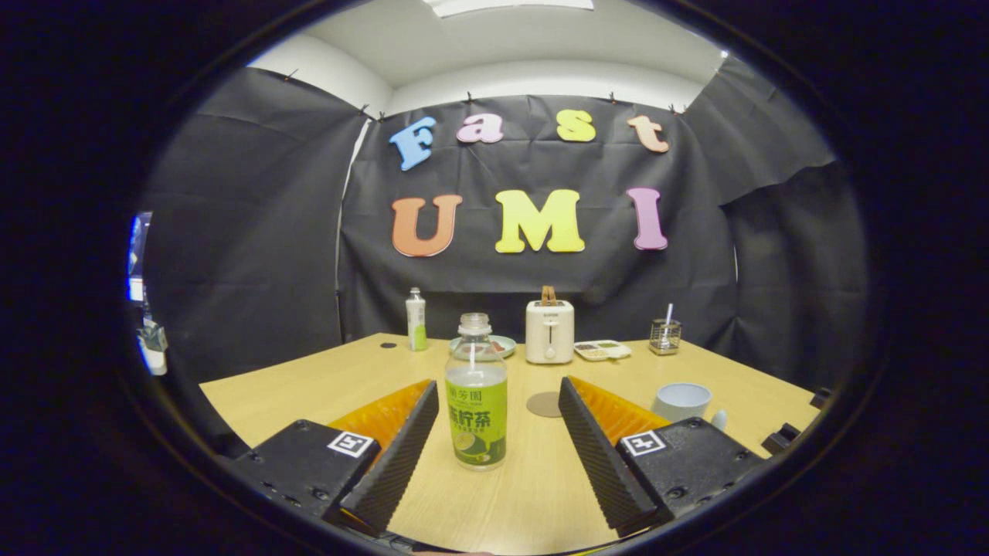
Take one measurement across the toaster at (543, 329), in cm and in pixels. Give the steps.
True size ≈ 11.7 cm
Edges: (525, 329), (573, 329)
Size in the image = 573 - 525 = 48 px
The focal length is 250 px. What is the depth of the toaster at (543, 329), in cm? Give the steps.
Distance from the camera = focal length * true size / size in the image = 250 * 11.7 / 48 = 60.9 cm
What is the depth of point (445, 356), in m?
0.656
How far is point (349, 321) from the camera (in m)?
0.921
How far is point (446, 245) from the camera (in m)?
0.937
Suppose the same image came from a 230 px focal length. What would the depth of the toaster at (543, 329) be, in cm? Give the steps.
Distance from the camera = focal length * true size / size in the image = 230 * 11.7 / 48 = 56.1 cm
